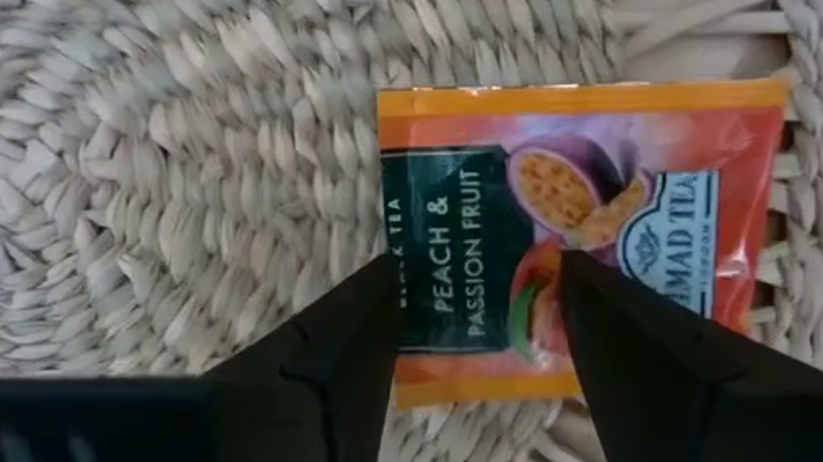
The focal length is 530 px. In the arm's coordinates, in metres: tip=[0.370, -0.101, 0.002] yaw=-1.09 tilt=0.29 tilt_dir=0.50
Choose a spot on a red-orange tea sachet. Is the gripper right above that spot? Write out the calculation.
Red-orange tea sachet: pixel (612, 199)
Spot straight below the gripper: (484, 278)
Gap right in the image ~ 0.022 m
Gap up in the image ~ 0.018 m
Image right, in the arm's axes = (cos(yaw), sin(yaw)) = (cos(-1.09), sin(-1.09)) = (0.462, -0.887)
Image up, in the arm's axes = (-sin(yaw), cos(yaw)) = (0.887, 0.462)
Move = gap right * image right + gap up * image up = 0.022 * (0.462, -0.887) + 0.018 * (0.887, 0.462) = (0.026, -0.011) m
Goal = tip + move = (0.370, -0.101) + (0.026, -0.011) = (0.396, -0.112) m
Length of the move = sqrt(0.026**2 + (-0.011)**2) = 0.028 m
Lined up (within 0.02 m)? 0.028 >= 0.02, so no
